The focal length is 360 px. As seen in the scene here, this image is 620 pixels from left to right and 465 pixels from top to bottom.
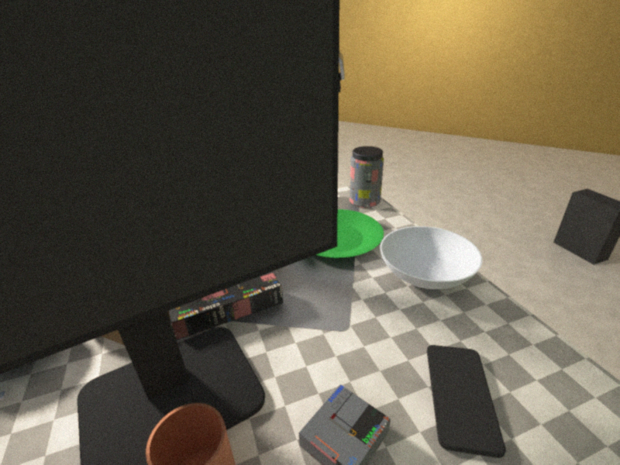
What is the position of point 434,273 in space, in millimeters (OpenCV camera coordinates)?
(240, 80, 694)

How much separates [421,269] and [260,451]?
1.440 ft

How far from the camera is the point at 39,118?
28.2 cm

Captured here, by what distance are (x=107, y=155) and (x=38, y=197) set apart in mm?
65

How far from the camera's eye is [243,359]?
529 millimetres

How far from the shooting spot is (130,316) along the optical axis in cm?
39.9

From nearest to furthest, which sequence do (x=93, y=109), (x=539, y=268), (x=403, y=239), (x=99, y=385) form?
(x=93, y=109) → (x=99, y=385) → (x=403, y=239) → (x=539, y=268)

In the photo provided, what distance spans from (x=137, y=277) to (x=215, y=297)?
22.7cm

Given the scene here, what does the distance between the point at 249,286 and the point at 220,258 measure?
20.5cm

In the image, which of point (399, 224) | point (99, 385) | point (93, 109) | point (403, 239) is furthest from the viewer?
point (399, 224)

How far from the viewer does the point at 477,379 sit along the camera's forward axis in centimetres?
49.0

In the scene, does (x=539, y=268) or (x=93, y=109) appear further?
(x=539, y=268)

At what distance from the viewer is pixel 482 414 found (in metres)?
0.448

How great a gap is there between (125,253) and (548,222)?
242.4cm

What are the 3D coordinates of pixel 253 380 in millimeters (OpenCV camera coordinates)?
(-79, 205, 498)

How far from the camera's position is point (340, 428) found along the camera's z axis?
418mm

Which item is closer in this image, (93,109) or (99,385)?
(93,109)

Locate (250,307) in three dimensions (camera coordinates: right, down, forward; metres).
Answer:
(-0.101, 0.128, 0.612)

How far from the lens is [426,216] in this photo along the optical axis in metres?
2.275

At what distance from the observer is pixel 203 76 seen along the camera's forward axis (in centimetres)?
33.1

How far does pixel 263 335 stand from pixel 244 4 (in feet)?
1.483

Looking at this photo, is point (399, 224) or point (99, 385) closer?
point (99, 385)

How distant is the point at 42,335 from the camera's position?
1.172 feet
